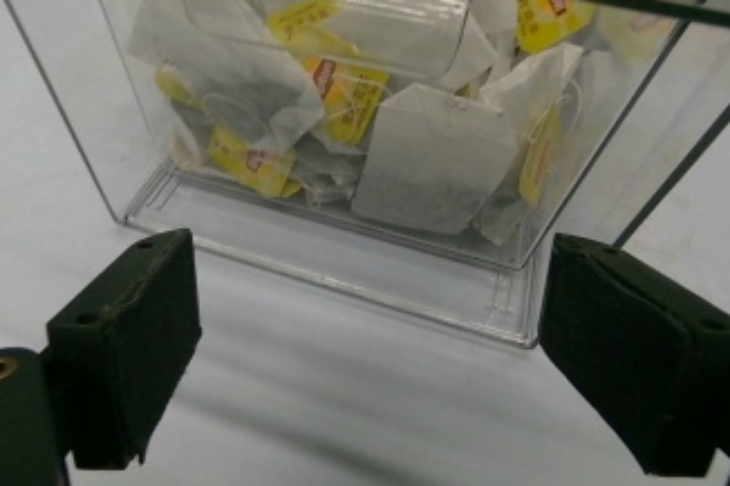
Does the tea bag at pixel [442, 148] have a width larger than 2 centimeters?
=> Yes
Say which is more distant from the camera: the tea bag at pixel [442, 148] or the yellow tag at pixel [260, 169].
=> The yellow tag is the farther one.
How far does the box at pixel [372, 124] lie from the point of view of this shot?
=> 14.3 centimeters from the camera.
